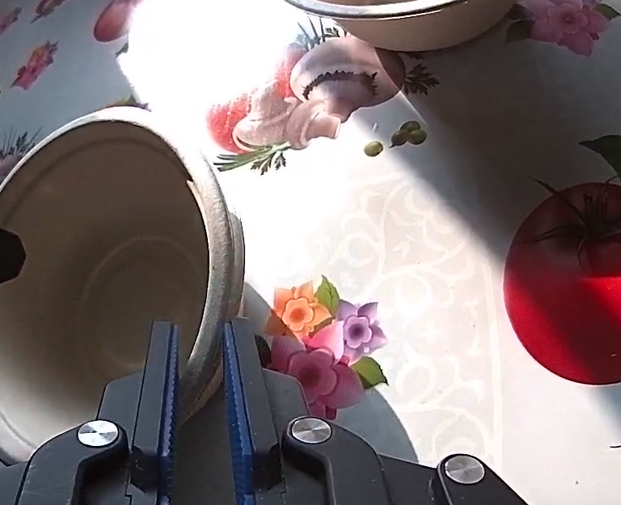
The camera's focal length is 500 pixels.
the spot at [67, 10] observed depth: 38.2 centimeters.
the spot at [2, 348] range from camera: 16.9 centimeters.
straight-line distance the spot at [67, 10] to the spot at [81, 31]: 6.7 centimeters.
